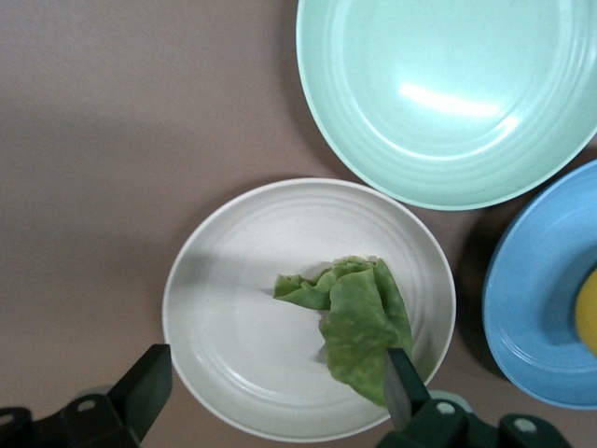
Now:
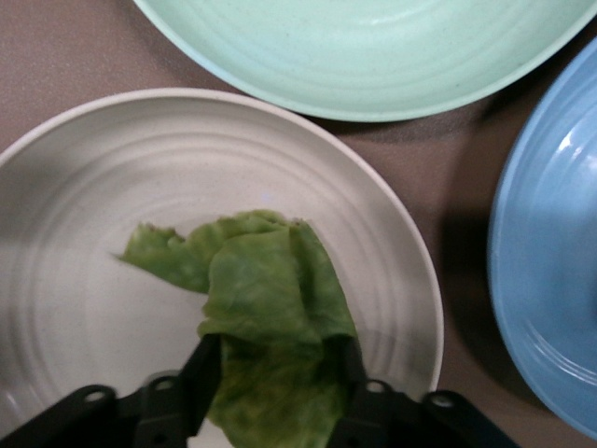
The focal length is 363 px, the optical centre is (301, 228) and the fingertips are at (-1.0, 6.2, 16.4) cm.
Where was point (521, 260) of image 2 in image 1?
[502, 289]
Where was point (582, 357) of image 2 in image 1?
[525, 347]
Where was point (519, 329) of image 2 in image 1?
[494, 328]
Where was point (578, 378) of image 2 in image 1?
[522, 359]
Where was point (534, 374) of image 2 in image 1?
[499, 354]
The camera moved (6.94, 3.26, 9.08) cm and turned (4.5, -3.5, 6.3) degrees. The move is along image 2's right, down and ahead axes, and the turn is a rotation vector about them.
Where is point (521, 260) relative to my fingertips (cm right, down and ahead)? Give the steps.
In image 1: (502, 289)
Lens distortion: small
Corrected for the turn = (502, 289) rotated by (-4.5, 3.5, -6.3) degrees = (543, 297)
Shift in y = 297 - 260 = 37 px
Pixels from centre = 297 - 228 = 69 px
Depth = (focal length · move down - pixels from centre · move ahead) / shift = (363 · 3.26 - 69 · 9.08) / 37 = (1183.38 - 626.52) / 37 = 556.86 / 37 = 15.1 cm
Right of the camera ≈ 9.3 cm
Down from the camera ≈ 1.4 cm
From the fingertips = (right, down, depth) - fingertips = (9.3, 1.4, 15.1) - (-1.0, 6.2, 16.4) = (10.3, -4.8, -1.3) cm
Between the fingers? no
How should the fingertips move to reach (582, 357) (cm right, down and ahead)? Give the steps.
In image 1: (525, 347)
Lens distortion: small
Corrected for the turn = (525, 347) rotated by (-4.5, 3.5, -6.3) degrees = (578, 357)
Shift in x = 578 - 582 = -4 px, too small to triangulate
Estimated depth ≈ 16.6 cm
Right of the camera ≈ 13.0 cm
Down from the camera ≈ 6.0 cm
From the fingertips = (right, down, depth) - fingertips = (13.0, 6.0, 16.6) - (-1.0, 6.2, 16.4) = (14.0, -0.2, 0.2) cm
Between the fingers? no
